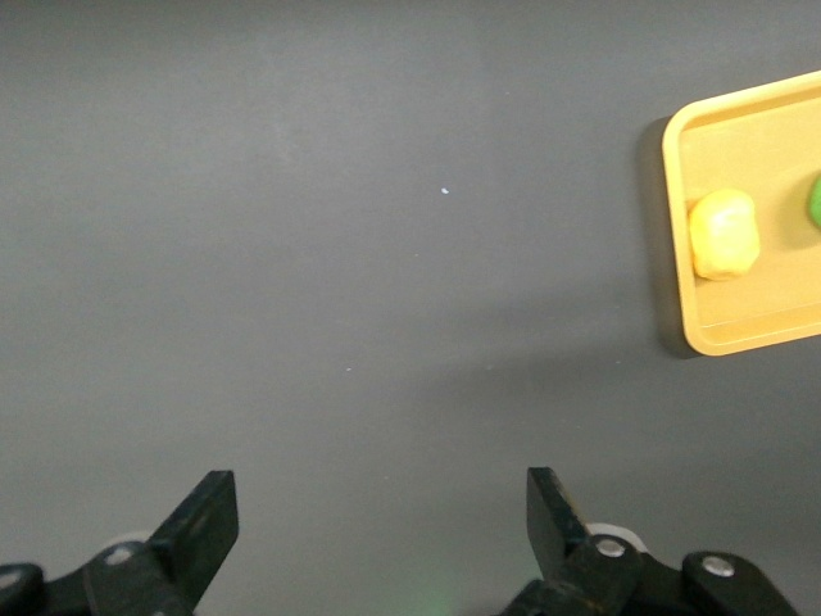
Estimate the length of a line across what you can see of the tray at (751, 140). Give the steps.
True size ≈ 26.1 cm
Edge pixels: (741, 91), (741, 349)
Size in the image = 349 - 91 = 258 px
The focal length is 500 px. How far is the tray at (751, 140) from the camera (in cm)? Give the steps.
Distance = focal length · true size / size in the image = 500 · 26.1 / 258 = 50.6 cm
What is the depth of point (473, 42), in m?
0.489
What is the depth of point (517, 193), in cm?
52.1
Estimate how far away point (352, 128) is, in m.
0.509
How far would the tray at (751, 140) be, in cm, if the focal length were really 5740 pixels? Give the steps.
Distance = focal length · true size / size in the image = 5740 · 26.1 / 258 = 580.7 cm
